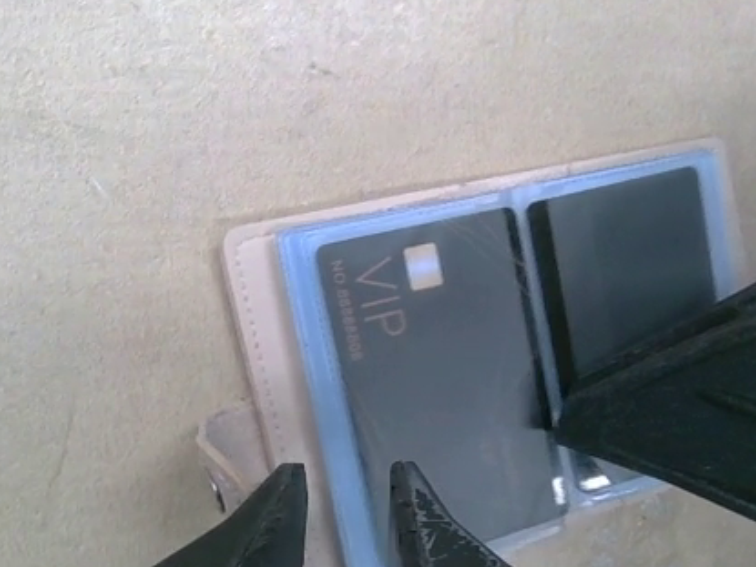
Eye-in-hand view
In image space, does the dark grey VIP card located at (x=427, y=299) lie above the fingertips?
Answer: Yes.
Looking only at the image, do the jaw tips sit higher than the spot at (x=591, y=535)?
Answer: Yes.
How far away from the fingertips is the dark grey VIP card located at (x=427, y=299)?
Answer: About 5.6 centimetres.
